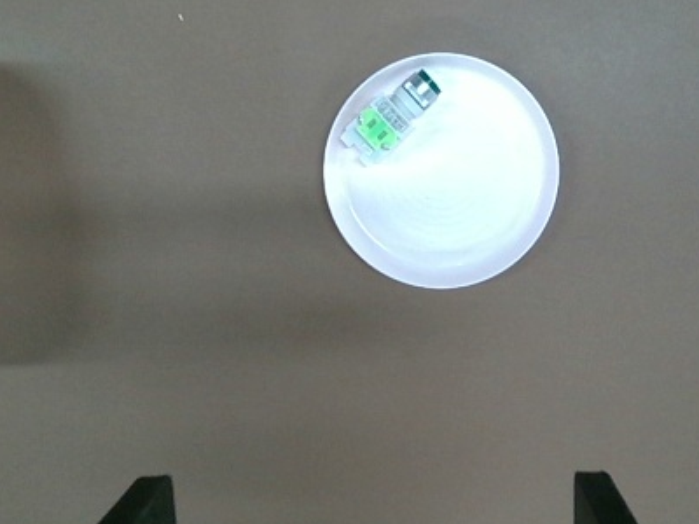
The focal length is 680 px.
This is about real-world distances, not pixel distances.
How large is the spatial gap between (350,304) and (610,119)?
260 mm

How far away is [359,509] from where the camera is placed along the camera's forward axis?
61.0 cm

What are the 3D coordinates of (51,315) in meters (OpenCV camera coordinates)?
(-0.255, 0.045, 0.612)

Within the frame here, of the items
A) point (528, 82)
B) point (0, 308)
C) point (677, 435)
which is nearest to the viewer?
point (528, 82)

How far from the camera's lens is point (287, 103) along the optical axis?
1.796ft

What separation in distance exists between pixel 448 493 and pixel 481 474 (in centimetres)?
3.5

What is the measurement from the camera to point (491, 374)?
56.9 cm

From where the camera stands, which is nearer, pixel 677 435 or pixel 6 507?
pixel 677 435

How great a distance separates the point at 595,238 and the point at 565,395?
0.450 feet

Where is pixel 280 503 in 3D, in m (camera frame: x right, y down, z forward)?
(-0.060, 0.216, 0.619)

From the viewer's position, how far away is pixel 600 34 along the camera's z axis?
50.2cm

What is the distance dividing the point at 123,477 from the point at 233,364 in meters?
0.151

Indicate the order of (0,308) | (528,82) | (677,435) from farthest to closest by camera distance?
(0,308) > (677,435) > (528,82)

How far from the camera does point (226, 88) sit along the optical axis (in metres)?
0.552

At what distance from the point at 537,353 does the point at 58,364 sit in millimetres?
415

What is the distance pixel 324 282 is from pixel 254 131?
0.136 metres

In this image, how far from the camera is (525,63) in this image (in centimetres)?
51.5

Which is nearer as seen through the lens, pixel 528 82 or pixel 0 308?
pixel 528 82

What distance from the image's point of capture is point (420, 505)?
60.1cm

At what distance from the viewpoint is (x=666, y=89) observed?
19.80 inches

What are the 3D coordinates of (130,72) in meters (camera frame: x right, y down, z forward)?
(-0.176, -0.153, 0.560)

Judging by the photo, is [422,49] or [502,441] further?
[502,441]

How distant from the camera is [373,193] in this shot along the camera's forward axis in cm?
55.0
